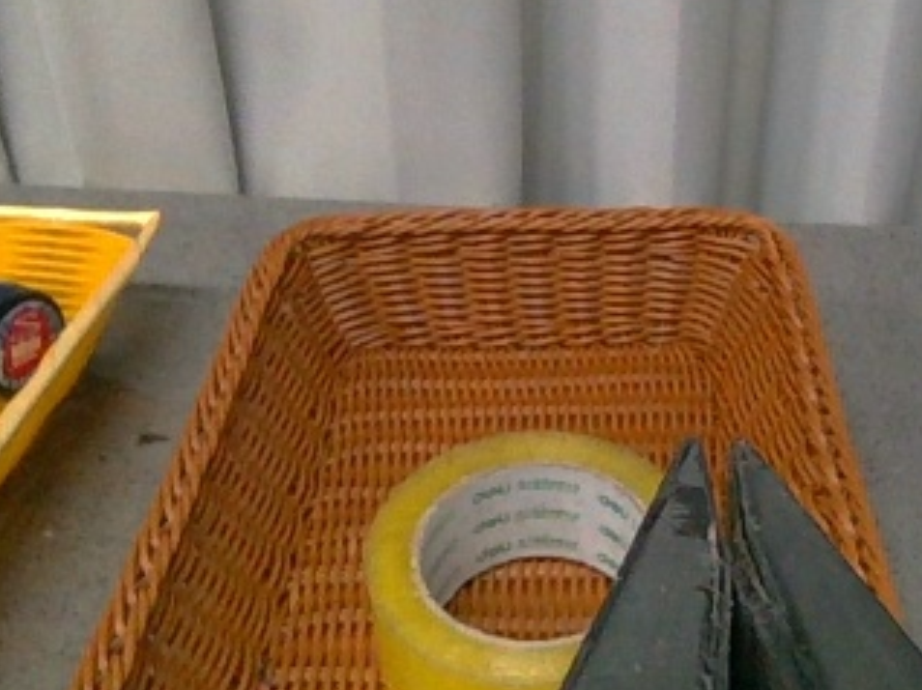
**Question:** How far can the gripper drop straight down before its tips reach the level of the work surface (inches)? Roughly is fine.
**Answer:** 11

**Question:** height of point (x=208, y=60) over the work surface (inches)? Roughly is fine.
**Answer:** 3

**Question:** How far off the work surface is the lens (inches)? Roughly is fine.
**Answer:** 14

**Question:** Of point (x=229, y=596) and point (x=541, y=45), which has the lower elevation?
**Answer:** point (x=229, y=596)

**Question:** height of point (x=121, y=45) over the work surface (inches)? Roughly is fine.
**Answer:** 4

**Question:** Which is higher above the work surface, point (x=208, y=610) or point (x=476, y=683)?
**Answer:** point (x=476, y=683)

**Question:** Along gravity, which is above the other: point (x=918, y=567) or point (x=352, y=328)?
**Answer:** point (x=352, y=328)

